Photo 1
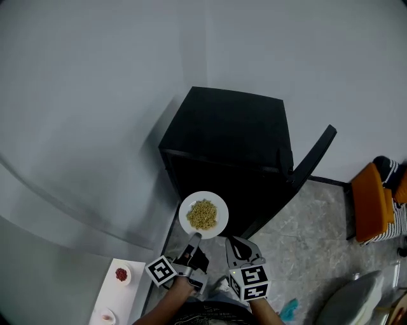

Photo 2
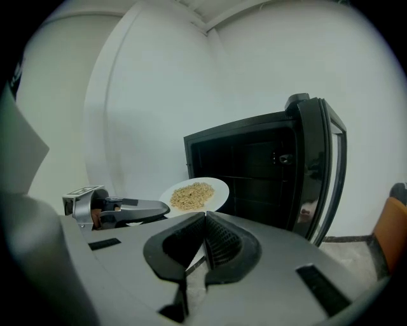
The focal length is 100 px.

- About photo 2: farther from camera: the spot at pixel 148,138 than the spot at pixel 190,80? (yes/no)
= No
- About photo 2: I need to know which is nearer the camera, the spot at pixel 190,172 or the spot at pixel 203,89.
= spot at pixel 190,172
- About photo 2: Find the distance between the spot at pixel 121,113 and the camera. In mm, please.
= 346
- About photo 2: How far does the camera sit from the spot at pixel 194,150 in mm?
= 375
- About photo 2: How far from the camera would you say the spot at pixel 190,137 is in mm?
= 355
